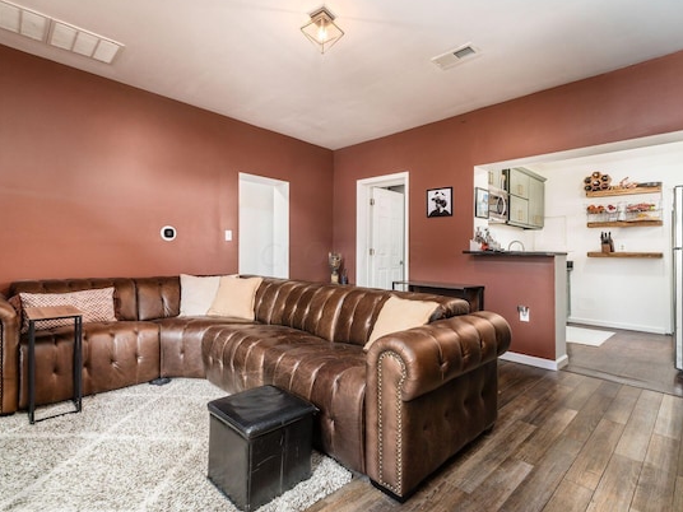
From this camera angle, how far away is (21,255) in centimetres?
298

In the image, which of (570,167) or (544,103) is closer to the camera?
(544,103)

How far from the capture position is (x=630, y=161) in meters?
5.09

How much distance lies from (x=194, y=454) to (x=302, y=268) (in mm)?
3357

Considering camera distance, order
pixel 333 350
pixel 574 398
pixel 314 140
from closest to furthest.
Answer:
1. pixel 333 350
2. pixel 574 398
3. pixel 314 140

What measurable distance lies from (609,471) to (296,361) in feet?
5.76

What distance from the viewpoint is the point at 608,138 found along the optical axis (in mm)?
3115

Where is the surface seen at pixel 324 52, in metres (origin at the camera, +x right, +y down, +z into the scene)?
(-0.14, -1.65, 2.87)

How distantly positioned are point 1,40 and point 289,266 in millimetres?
3484

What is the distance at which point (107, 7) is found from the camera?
2360 mm

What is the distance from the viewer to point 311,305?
295cm

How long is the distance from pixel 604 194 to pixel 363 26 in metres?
4.69

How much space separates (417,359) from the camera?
153 centimetres

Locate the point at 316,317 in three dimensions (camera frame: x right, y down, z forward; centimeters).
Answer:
(-20, 50, 283)

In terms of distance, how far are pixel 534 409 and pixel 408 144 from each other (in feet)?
11.0

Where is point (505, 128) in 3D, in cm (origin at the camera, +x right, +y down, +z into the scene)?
(174, -136, 374)

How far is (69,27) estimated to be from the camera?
259 cm

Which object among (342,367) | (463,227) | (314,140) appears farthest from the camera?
(314,140)

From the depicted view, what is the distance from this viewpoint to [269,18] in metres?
2.45

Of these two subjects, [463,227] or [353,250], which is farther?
[353,250]

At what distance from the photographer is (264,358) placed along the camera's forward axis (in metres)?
2.31

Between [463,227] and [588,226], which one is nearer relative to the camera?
[463,227]

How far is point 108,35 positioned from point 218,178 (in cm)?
174
